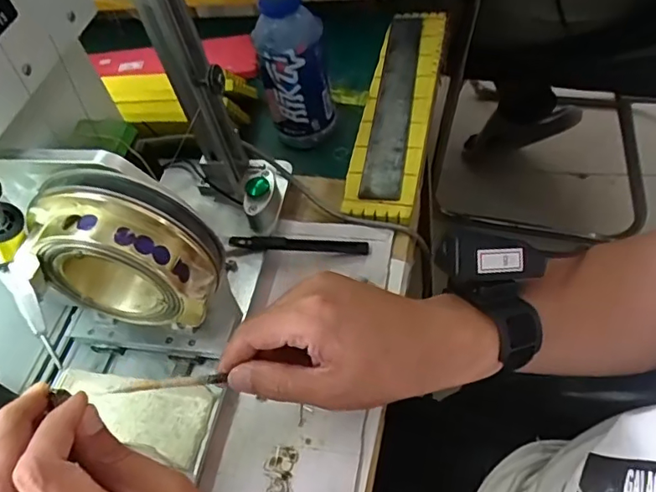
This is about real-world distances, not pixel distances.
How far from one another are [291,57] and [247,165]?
118 mm

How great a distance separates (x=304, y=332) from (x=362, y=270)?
7.09 inches

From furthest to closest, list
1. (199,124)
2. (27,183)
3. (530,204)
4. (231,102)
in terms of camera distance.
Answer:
(530,204) > (231,102) > (199,124) > (27,183)

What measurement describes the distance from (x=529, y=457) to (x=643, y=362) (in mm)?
143

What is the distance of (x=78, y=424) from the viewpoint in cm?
27.3

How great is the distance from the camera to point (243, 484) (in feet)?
1.27

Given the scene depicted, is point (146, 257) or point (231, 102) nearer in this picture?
point (146, 257)

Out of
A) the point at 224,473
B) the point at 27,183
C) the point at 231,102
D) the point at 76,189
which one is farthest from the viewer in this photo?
the point at 231,102

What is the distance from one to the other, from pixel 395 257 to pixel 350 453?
0.18 m

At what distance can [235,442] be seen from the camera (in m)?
0.41

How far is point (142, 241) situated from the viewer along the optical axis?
0.31m

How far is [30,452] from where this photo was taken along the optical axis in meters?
0.24

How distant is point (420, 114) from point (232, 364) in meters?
0.36

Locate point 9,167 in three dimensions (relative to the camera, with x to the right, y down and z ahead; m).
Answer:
(-0.195, -0.048, 0.331)

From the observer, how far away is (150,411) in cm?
41.4

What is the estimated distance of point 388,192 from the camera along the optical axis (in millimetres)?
526

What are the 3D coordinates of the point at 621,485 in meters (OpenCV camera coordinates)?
(0.196, 0.160, 0.358)

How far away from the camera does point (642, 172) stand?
1.27 meters

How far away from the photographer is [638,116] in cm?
120.7

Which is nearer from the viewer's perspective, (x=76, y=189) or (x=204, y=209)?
(x=76, y=189)

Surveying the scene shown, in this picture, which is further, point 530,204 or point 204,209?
point 530,204

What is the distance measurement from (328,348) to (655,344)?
0.845ft

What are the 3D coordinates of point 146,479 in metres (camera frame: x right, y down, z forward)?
(-0.095, 0.122, 0.279)
